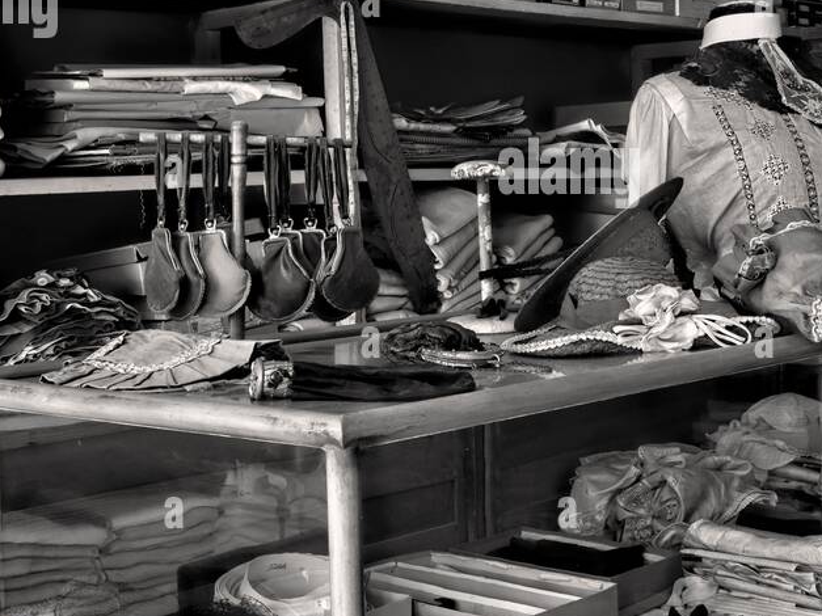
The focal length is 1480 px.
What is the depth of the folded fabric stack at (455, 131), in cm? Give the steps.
Edges: (398, 140), (531, 125)
Actual size ≈ 38.4 cm
Apparent size = √((531 - 398)² + (140 - 125)²) = 134 px
Distance = focal length · actual size / apparent size = 1480 · 38.4 / 134 = 424.1 cm
